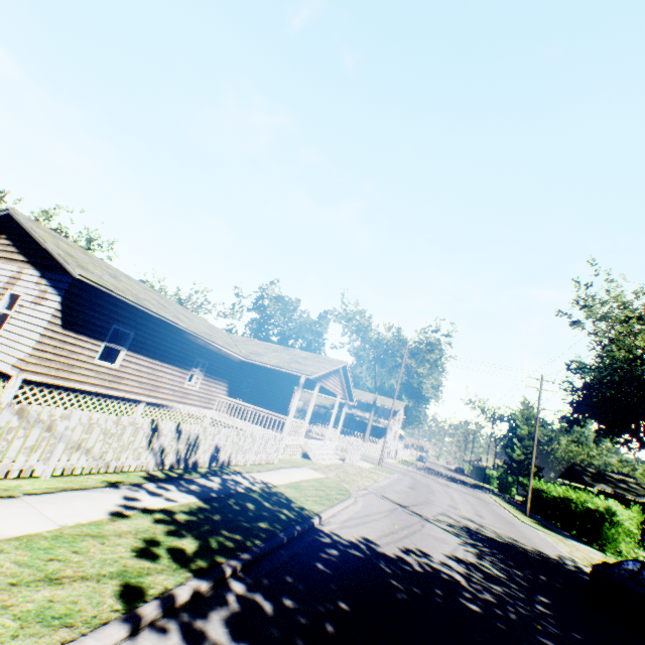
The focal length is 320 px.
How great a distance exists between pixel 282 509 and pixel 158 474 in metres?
3.34

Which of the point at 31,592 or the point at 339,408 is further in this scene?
the point at 339,408

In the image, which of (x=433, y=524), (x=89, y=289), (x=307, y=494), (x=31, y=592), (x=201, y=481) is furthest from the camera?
(x=433, y=524)

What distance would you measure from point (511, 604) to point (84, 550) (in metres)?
8.53

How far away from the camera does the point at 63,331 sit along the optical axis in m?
11.1

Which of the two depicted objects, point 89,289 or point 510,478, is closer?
point 89,289

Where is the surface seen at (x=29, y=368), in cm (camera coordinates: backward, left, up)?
(-1039, 943, -148)

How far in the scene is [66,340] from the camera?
36.8 feet

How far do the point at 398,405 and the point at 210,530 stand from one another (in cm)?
5901

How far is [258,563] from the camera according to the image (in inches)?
215

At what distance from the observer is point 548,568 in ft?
37.3

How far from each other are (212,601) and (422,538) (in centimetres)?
823

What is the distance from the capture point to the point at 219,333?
22.1 metres

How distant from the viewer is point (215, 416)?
18.9 meters

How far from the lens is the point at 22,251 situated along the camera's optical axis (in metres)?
12.7

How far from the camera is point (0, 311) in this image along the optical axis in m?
11.8

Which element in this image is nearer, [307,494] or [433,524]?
[307,494]

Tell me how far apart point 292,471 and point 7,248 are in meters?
15.0

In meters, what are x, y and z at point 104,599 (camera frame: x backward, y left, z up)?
(-3.46, 2.34, -2.97)

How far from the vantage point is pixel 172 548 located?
486 centimetres

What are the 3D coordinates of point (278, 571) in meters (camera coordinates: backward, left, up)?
(-5.41, 0.74, -4.19)

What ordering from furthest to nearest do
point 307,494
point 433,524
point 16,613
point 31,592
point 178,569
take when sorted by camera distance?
point 433,524
point 307,494
point 178,569
point 31,592
point 16,613

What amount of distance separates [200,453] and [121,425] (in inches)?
125
